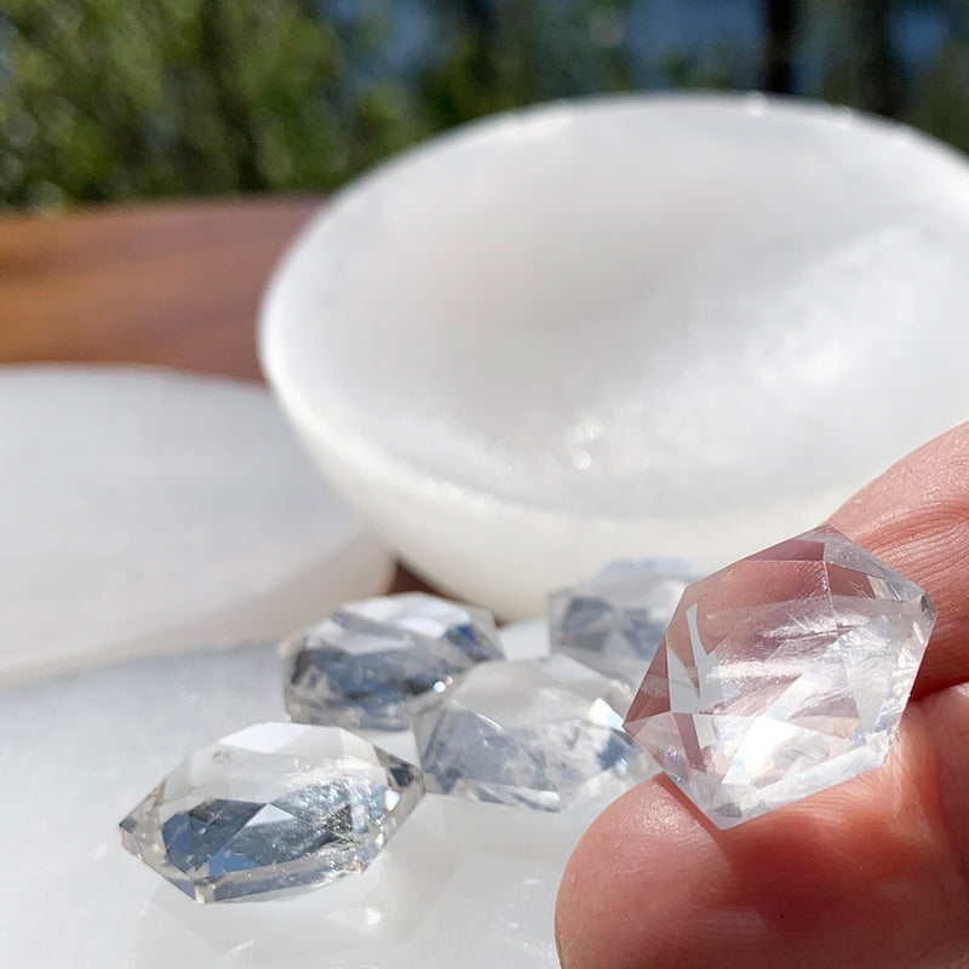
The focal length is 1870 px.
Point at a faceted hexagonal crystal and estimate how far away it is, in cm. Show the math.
Location: (783, 676)
Edges: (669, 775), (899, 574)
Size in the image = √((899 - 669)² + (775 - 574)²) = 305 px
True size ≈ 2.1 cm
Distance from the camera = focal length · true size / size in the image = 1870 · 2.1 / 305 = 12.9 cm
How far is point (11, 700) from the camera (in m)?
0.176
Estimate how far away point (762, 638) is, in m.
0.129
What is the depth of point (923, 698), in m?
0.134
